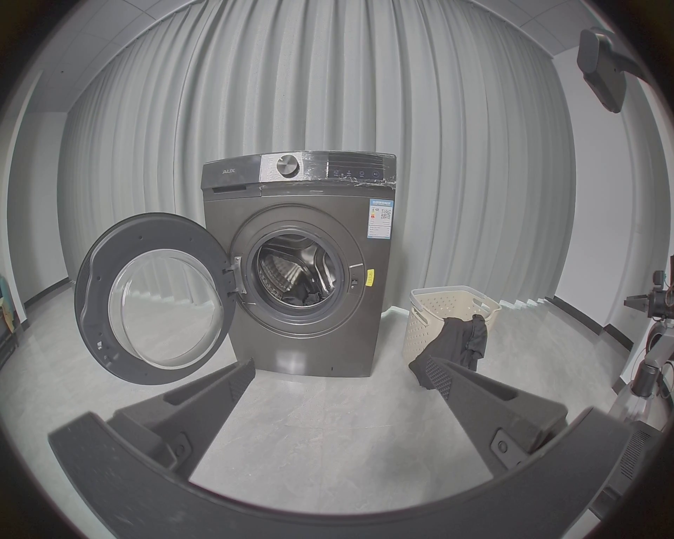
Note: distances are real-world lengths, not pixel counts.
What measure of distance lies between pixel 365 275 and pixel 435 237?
81.0 centimetres

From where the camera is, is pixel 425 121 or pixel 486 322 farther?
pixel 425 121

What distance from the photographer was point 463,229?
41.93 inches

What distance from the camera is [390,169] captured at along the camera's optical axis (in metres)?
0.449

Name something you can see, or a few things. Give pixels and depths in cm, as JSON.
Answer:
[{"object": "basket", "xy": [448, 311], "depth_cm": 85.9}, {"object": "washing machine", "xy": [308, 267], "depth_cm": 86.6}]

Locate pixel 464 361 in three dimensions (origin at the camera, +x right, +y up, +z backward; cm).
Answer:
(50.0, -36.2, -57.9)

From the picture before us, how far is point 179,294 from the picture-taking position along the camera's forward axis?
1140 mm

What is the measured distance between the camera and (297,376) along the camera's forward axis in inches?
28.55

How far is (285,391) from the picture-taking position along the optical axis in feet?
2.121

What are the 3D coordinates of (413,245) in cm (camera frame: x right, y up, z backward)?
(48.7, 14.9, -111.3)

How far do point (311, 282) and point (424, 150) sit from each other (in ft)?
3.300

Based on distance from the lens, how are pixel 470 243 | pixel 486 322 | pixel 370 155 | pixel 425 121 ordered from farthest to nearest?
pixel 470 243, pixel 425 121, pixel 486 322, pixel 370 155

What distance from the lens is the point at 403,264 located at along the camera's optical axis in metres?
1.173

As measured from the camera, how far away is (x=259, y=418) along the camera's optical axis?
51.8 cm

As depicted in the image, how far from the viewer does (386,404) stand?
59.8 cm

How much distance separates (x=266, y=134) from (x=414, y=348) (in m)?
1.354

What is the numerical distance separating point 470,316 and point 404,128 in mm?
1087

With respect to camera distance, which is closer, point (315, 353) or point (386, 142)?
point (315, 353)
